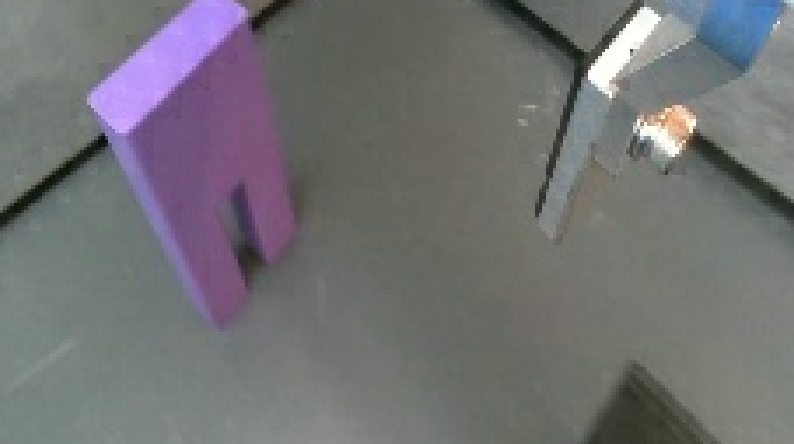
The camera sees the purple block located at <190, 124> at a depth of 18.5 centimeters.
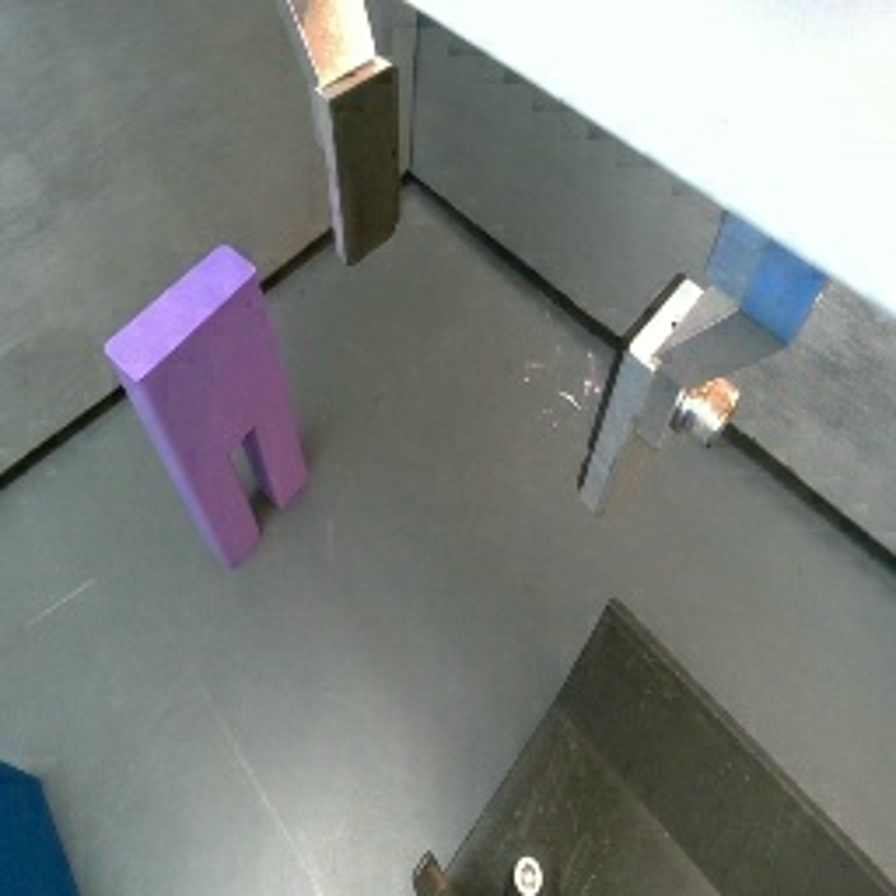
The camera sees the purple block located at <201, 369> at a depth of 19.7 centimeters.
